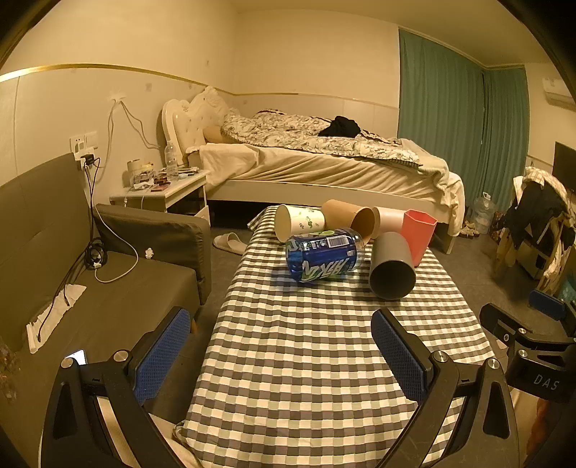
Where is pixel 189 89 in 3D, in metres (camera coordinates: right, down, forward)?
(-0.730, -1.272, 1.349)

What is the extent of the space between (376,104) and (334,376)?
9.612ft

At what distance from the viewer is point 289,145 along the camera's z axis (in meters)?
1.323

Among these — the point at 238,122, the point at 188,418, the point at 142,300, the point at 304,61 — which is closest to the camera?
the point at 188,418

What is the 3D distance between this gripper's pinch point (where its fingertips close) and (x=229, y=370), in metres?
0.127

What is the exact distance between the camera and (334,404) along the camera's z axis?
16.9cm

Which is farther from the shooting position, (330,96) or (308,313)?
(330,96)

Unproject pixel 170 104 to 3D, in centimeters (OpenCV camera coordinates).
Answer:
(-70.8, -92.6, 109.2)

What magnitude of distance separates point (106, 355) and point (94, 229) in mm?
549

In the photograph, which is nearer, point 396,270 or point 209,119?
point 396,270

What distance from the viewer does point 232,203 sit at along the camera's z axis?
1.713 m

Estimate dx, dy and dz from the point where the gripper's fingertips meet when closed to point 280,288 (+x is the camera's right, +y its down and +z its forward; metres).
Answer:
(0.002, 0.026, 0.185)

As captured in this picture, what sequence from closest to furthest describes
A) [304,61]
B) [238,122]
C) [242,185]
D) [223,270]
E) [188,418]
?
[188,418]
[223,270]
[242,185]
[238,122]
[304,61]

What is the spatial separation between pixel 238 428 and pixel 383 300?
257 millimetres

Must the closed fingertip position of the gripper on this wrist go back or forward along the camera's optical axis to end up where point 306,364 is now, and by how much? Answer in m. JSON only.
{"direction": "forward", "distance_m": 0.080}

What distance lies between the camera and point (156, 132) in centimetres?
112.6

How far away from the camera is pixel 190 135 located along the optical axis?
1336 mm

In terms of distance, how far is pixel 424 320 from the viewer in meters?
0.256

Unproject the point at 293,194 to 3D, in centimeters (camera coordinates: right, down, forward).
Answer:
(7.9, -31.1, 130.4)

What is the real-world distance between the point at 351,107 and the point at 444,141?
1.406 m

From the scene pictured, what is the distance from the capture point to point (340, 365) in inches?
8.24

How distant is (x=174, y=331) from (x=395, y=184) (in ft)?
4.694

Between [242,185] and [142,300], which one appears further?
[242,185]

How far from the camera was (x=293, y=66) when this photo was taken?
2.036m

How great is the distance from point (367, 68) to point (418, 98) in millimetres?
777

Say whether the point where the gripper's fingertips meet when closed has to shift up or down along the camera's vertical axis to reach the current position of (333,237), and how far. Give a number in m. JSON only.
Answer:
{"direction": "up", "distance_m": 0.049}

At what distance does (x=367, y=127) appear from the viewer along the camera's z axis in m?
2.302
